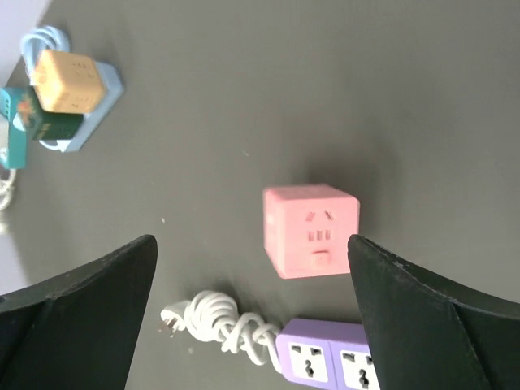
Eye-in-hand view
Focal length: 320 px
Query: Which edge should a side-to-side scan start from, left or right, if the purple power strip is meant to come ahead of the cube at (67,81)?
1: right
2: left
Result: 1: right
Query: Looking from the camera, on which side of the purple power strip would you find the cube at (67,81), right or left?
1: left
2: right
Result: 1: left
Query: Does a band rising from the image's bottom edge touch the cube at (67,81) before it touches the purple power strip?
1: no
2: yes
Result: 1: no
